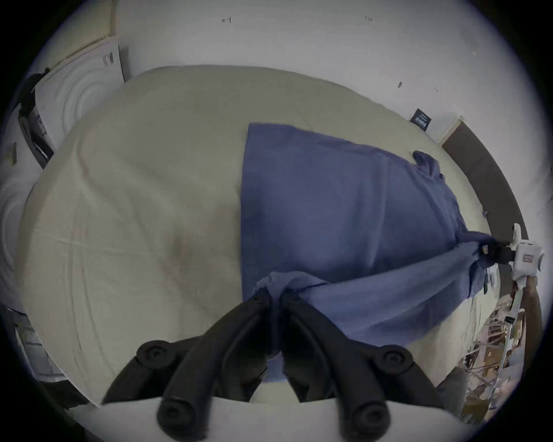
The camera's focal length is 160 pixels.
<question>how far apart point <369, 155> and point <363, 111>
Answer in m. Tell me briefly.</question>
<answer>Estimated: 0.351 meters.</answer>
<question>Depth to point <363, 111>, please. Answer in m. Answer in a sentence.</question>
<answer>I'd say 0.443 meters.</answer>
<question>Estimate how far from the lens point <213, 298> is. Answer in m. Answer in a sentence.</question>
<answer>It's 0.128 meters away.</answer>
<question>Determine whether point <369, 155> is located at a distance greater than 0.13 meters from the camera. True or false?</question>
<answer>True.</answer>
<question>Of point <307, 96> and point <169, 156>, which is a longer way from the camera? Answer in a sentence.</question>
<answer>It's point <307, 96>.</answer>
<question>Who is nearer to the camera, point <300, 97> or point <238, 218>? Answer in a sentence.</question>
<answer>Pretty sure it's point <238, 218>.</answer>
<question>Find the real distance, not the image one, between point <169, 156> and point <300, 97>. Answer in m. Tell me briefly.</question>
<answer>Just about 0.375 meters.</answer>
